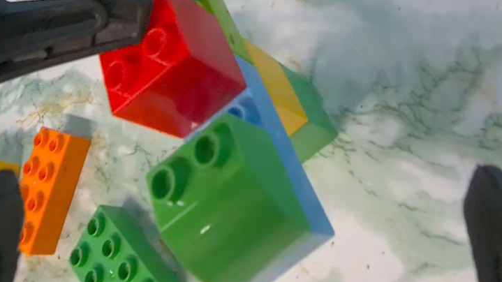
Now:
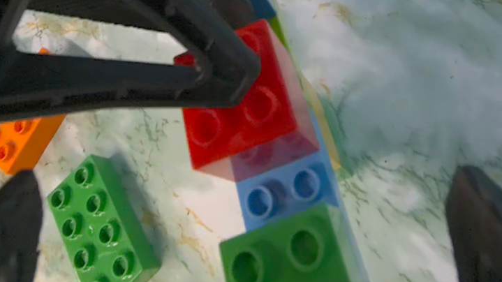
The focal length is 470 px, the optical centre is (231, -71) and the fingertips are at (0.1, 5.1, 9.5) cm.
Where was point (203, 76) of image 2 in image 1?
[101, 21]
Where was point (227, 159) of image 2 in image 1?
[152, 105]
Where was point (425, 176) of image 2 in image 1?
[399, 106]
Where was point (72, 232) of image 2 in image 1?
out of view
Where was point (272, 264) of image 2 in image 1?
[183, 175]
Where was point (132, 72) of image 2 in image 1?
[48, 36]
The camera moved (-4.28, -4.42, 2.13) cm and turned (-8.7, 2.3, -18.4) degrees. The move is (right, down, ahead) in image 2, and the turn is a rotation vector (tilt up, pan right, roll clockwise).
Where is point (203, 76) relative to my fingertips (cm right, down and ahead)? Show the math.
In image 1: (101, 21)
Lens distortion: small
With the camera's turn undone = (101, 21) rotated by (8.7, -2.3, 18.4) degrees = (71, -98)
Disparity in y = -98 - 76 = -174 px
Pixels from centre = -98 - (-71) = -27 px
Depth = (focal length * move down - pixels from centre * move ahead) / disparity = (470 * (-4.42) - (-27) * 2.13) / (-174) = (-2077.4 - (-57.51)) / (-174) = -2019.89 / (-174) = 11.6 cm
Right of the camera: about -0.7 cm
Down from the camera: about 3.4 cm
From the fingertips = (right, down, depth) - fingertips = (-0.7, 3.4, 11.6) - (0.1, 5.1, 9.5) = (-0.8, -1.7, 2.1) cm
Between the fingers? no
